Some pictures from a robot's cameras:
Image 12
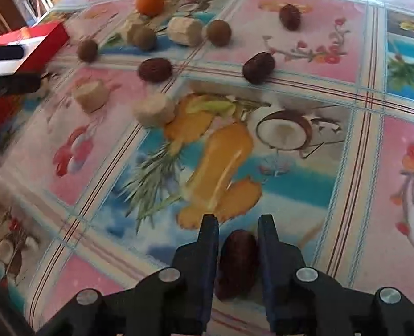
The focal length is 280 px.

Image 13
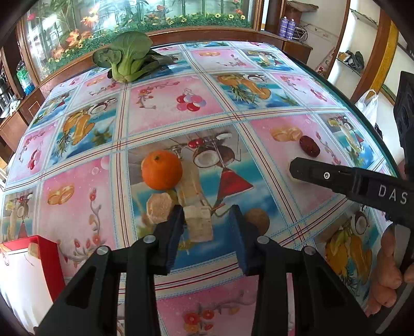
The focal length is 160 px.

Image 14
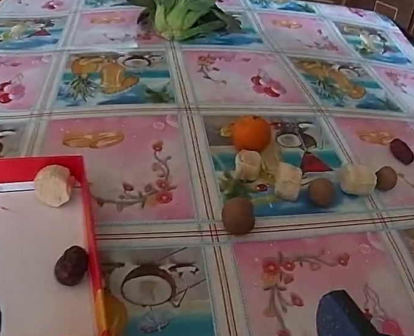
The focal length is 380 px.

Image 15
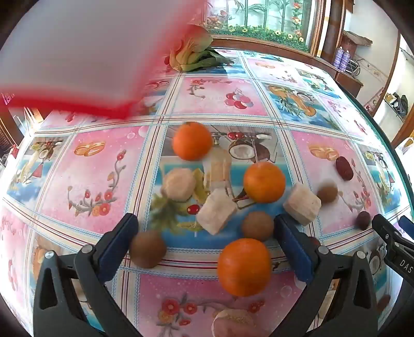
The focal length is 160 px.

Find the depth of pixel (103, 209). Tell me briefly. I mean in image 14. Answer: About 26 cm from the camera.
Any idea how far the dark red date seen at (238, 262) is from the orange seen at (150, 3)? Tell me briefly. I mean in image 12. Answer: Best guess: 28 cm.
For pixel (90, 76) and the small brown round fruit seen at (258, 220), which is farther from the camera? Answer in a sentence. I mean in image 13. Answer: The more distant is pixel (90, 76).
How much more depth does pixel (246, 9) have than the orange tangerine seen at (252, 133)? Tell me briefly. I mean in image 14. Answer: 29 cm.
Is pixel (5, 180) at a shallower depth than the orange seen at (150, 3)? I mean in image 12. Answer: Yes.
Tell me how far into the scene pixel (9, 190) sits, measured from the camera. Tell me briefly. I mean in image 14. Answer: Roughly 25 cm from the viewpoint.
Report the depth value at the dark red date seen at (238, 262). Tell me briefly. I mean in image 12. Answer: Somewhere near 11 cm.
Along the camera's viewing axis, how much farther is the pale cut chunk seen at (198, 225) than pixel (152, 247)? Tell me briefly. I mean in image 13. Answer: By about 5 cm.
